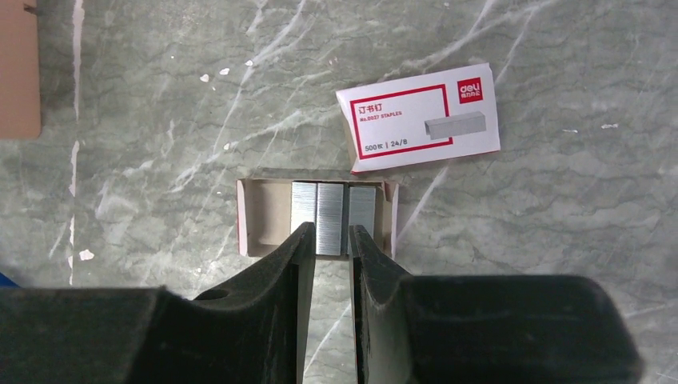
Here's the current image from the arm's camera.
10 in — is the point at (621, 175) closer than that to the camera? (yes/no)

yes

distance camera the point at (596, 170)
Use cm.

16.1 cm

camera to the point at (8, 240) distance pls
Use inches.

7.8 in

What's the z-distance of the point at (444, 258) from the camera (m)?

0.175 m

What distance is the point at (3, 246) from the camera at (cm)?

19.8 cm

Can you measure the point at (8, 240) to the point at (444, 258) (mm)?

245 mm

